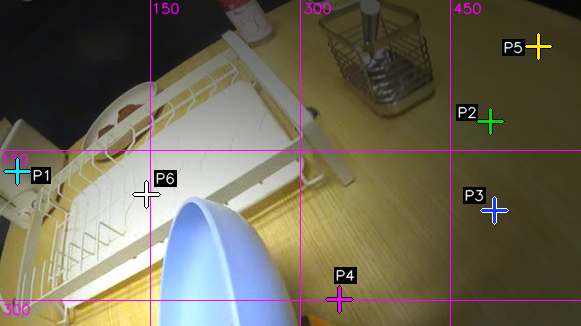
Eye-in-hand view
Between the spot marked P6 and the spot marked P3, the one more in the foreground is the spot marked P3.
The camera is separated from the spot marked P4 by 0.222 m.
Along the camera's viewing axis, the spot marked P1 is 0.457 m out.
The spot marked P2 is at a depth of 0.274 m.
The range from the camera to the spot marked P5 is 0.316 m.
